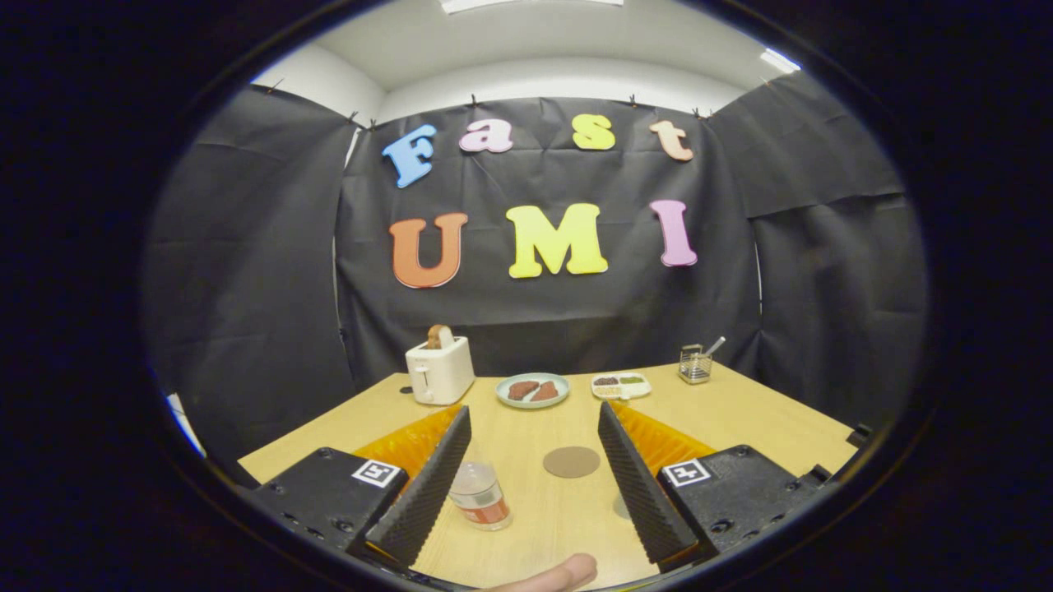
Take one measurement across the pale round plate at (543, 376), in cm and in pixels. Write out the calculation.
Physical span: about 19.6 cm
Edges: (495, 390), (569, 390)
Apparent span = 569 - 495 = 74 px
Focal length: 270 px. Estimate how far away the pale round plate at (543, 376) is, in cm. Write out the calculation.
Distance from the camera = focal length * physical span / apparent span = 270 * 19.6 / 74 = 71.5 cm
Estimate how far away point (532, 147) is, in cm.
93.1
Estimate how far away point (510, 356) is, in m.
0.903
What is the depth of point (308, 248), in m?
0.728
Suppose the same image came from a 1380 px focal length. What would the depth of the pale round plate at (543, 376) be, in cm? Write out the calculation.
Distance from the camera = focal length * physical span / apparent span = 1380 * 19.6 / 74 = 365.5 cm
